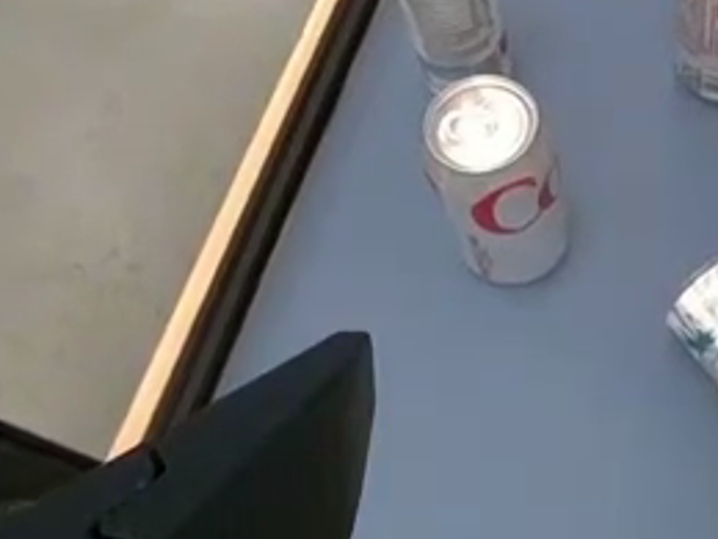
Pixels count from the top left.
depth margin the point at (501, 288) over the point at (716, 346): 9.4 centimetres
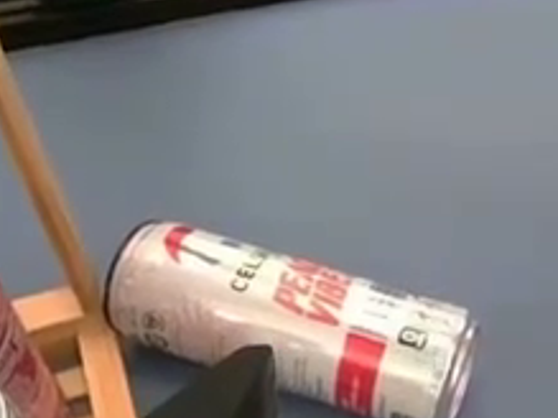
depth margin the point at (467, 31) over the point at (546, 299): 15.8 centimetres
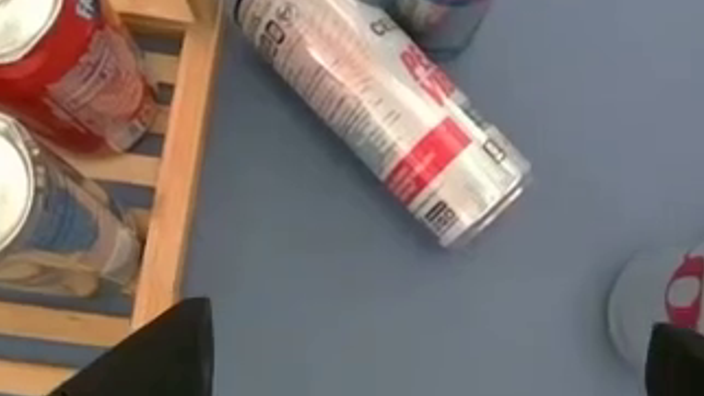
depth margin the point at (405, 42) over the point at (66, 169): 7.5 centimetres
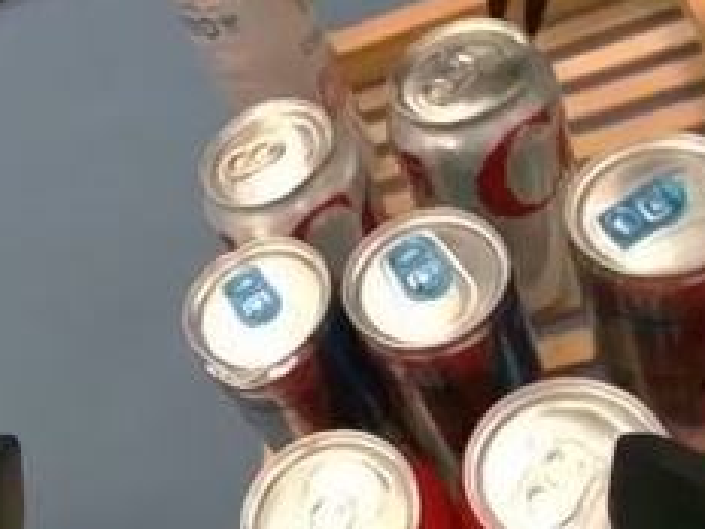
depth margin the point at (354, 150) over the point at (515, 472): 10.8 centimetres
